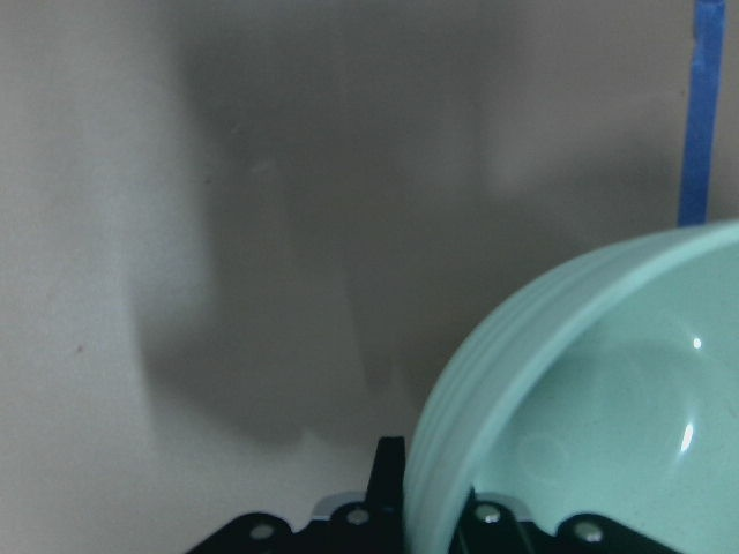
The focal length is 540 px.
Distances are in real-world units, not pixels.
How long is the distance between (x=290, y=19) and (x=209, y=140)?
0.036m

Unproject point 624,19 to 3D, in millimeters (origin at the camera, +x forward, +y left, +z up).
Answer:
(150, -71, 73)

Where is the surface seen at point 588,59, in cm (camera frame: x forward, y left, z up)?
(15.1, -6.1, 6.2)

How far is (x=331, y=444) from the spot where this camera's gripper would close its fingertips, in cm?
2.6

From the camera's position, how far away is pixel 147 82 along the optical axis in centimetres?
13.1

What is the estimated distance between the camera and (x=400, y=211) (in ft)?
0.493

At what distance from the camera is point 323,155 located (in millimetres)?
143

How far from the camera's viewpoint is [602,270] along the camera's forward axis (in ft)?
0.411

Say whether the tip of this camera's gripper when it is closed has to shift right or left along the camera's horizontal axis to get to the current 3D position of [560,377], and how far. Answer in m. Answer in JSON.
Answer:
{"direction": "right", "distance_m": 0.044}

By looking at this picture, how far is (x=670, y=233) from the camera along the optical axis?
0.148 metres

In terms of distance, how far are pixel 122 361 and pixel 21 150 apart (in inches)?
2.31

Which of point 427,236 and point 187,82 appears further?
point 427,236

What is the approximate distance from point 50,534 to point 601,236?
18.4 cm

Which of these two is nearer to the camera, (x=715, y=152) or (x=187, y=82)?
(x=187, y=82)

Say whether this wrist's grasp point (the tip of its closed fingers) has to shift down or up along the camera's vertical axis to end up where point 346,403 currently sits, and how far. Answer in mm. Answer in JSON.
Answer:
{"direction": "up", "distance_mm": 21}

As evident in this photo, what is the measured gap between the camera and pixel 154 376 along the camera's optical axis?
14.8cm

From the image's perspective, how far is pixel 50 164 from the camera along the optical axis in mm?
131

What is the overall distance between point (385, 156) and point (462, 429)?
7.5 centimetres

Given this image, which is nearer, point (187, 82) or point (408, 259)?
point (187, 82)

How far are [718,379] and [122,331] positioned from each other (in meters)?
0.175

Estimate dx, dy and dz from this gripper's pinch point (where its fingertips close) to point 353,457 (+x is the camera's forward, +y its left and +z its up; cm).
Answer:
(0.3, 1.8, 0.3)

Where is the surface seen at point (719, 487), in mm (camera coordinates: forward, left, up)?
(168, -110, -66)

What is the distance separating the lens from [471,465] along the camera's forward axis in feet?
0.361

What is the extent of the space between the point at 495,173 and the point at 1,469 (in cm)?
16.0

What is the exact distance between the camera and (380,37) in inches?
5.48
